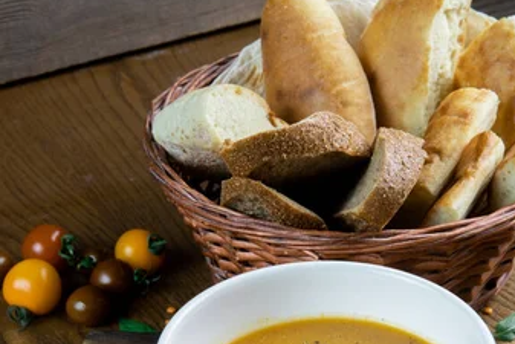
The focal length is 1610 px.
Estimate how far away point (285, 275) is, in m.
0.771
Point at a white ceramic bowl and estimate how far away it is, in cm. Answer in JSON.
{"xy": [304, 301], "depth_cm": 78.1}
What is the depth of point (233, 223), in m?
0.809
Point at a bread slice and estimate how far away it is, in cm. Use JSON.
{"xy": [417, 40], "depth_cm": 87.7}
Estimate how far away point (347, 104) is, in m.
0.866
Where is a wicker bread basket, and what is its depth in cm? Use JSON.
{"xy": [410, 251], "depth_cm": 79.9}
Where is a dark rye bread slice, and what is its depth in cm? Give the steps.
Position in the image: (298, 150)
Opposite edges: (226, 162), (364, 139)
Size in the image = √((364 - 226)² + (162 - 139)²) = 140 px
Real size ≈ 7.0 cm
Depth = focal length · real size / size in the image = 1610 · 7.0 / 140 = 80.5 cm
